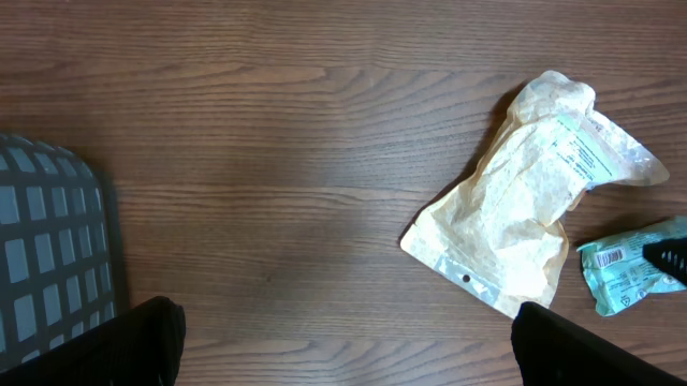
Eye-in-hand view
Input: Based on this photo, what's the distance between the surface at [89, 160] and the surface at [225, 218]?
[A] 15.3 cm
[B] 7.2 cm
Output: A
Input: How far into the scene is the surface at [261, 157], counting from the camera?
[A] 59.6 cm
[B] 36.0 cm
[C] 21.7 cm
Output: B
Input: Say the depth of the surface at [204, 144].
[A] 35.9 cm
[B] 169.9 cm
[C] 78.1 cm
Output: A
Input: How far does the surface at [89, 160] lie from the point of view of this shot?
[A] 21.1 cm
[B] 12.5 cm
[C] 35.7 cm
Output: C
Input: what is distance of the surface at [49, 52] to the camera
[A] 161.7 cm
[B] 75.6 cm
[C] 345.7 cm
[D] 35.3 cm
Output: D
